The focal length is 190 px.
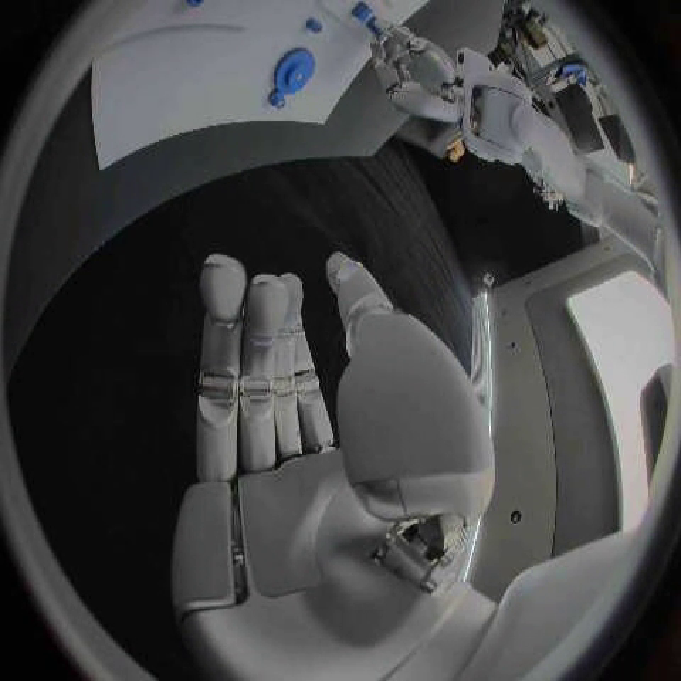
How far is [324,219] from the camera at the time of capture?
0.950 meters

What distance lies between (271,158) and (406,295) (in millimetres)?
1125

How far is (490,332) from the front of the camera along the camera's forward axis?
2.050 m

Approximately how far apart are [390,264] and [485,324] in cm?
200.5

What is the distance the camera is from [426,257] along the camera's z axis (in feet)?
5.280

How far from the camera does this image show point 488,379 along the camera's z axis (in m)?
1.686

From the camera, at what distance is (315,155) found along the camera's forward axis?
15.61 inches

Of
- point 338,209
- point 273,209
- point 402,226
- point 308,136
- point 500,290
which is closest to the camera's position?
point 308,136

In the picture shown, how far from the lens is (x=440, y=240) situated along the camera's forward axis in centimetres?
203.2

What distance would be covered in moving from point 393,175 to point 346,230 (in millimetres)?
1128

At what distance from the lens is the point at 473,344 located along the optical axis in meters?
2.175

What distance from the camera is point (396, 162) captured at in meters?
1.731

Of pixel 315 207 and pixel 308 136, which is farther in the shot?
pixel 315 207

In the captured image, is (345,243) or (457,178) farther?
(457,178)

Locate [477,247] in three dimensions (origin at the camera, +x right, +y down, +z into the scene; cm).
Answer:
(213.0, -110.3, 226.6)

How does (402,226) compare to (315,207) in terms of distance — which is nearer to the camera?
(315,207)

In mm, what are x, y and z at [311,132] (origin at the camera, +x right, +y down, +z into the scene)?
(-50, -355, 316)

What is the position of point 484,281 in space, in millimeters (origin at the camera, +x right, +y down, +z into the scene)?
(2404, -747, 2466)

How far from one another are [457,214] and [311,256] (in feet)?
8.302

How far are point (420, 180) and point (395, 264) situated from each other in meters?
1.696

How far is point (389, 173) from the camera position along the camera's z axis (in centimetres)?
155.2

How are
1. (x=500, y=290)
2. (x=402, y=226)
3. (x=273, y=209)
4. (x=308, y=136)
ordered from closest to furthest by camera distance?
(x=308, y=136) → (x=273, y=209) → (x=402, y=226) → (x=500, y=290)

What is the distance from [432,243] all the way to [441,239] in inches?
18.89
